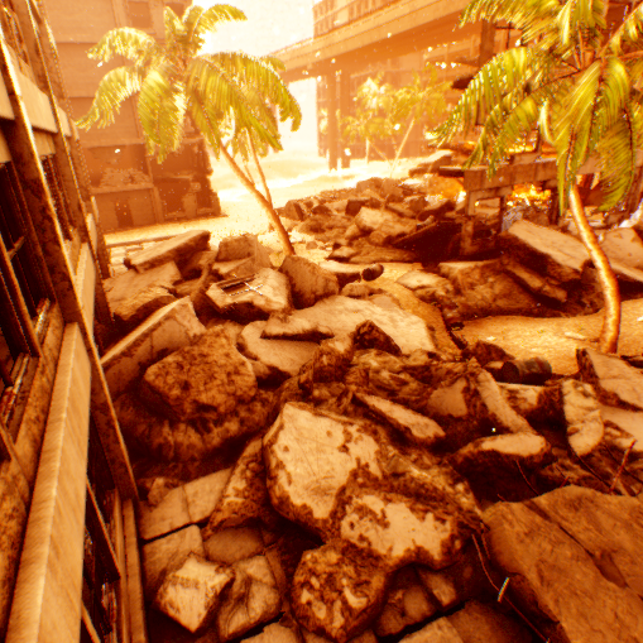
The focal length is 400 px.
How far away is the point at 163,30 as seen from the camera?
26672 mm

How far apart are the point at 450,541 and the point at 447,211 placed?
18.6 m

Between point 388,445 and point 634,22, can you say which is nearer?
point 388,445

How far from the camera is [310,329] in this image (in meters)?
9.80

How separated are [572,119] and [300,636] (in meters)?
9.40

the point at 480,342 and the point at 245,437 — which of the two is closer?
the point at 245,437

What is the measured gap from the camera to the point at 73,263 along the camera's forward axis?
6787 mm

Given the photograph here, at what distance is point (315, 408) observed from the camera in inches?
282

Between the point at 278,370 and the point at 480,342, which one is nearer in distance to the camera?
the point at 278,370

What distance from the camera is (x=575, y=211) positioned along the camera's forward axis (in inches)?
408

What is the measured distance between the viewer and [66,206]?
832 centimetres

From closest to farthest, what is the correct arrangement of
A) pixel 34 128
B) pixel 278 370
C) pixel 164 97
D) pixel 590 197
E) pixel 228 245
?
pixel 34 128, pixel 278 370, pixel 228 245, pixel 164 97, pixel 590 197

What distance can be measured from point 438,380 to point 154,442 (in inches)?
215

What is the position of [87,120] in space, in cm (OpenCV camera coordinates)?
(-972, -835, 1594)

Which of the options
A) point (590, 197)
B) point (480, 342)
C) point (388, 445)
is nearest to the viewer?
point (388, 445)

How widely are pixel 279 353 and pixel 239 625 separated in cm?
506

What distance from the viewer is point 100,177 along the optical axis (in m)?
37.3

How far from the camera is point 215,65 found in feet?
49.8

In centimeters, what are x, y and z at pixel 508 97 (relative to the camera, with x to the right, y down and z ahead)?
(443, -535, 982)

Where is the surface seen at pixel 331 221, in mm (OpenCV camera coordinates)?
(509, -5728, 23030)

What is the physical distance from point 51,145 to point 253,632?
344 inches

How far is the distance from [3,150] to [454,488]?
705 cm

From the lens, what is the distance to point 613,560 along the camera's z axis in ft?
16.2
